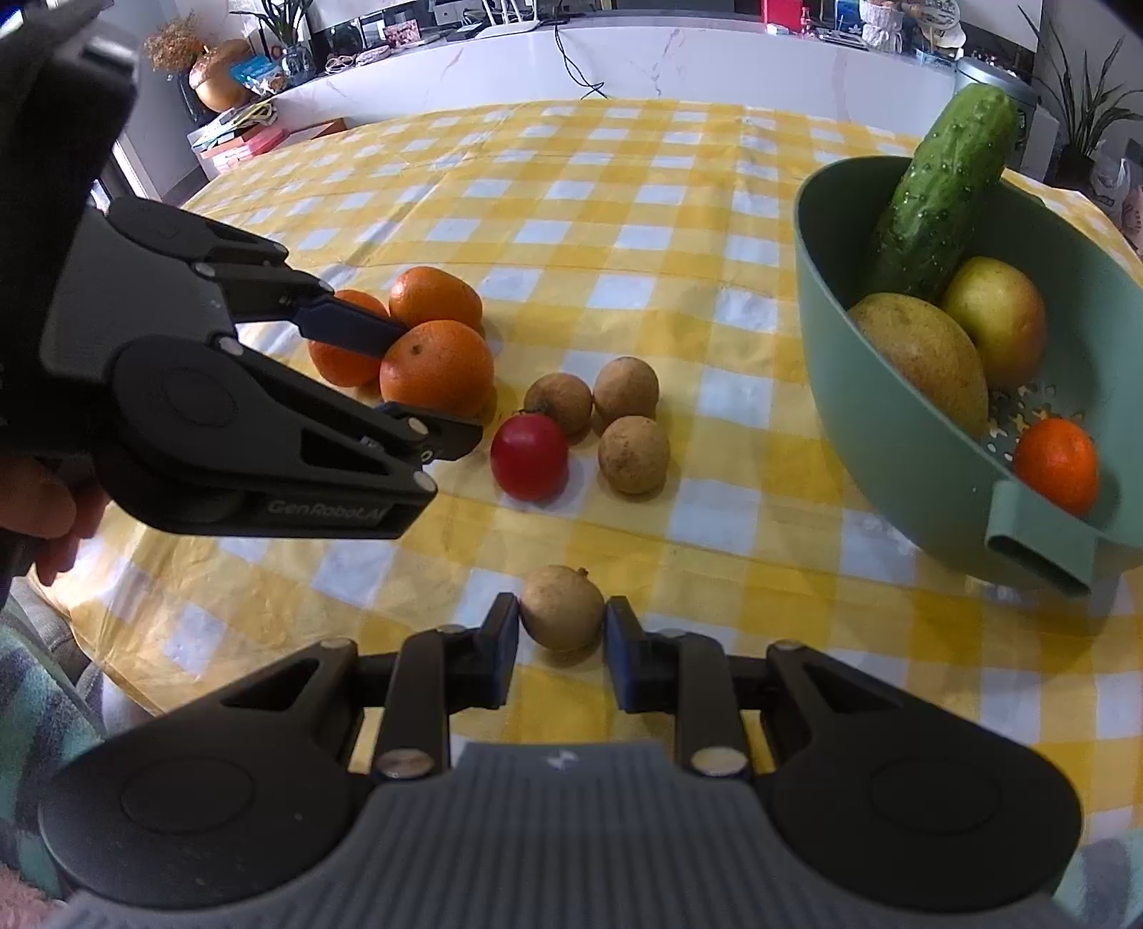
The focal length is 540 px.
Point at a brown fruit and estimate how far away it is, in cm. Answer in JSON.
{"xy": [633, 446], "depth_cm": 17.8}
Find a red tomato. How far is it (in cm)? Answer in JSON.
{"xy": [529, 446], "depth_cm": 18.3}
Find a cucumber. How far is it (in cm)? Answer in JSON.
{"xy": [922, 234], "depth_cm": 15.9}
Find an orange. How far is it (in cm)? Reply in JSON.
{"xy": [438, 366], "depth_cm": 18.9}
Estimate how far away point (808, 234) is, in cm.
15.4
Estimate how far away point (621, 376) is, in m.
0.192
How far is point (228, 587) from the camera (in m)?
0.194
